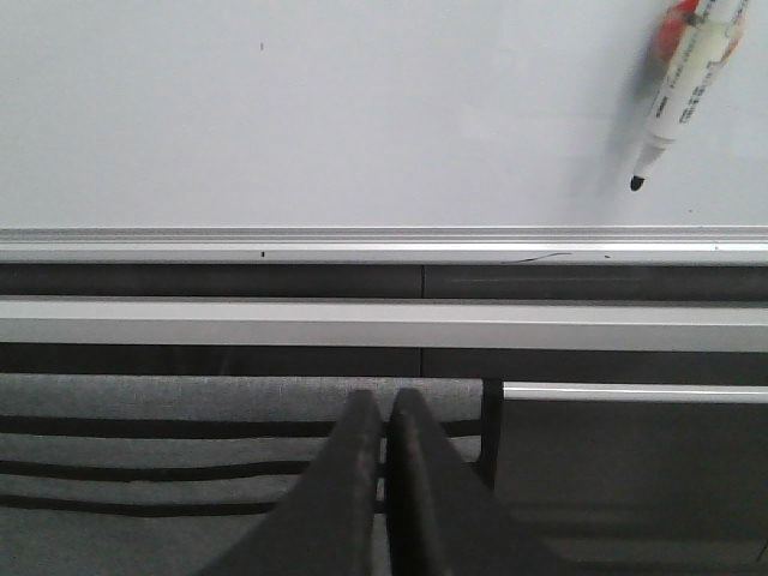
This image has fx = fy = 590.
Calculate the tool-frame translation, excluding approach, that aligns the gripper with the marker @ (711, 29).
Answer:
Right by 12 centimetres, up by 8 centimetres.
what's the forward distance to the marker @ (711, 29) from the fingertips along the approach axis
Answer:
13 centimetres.
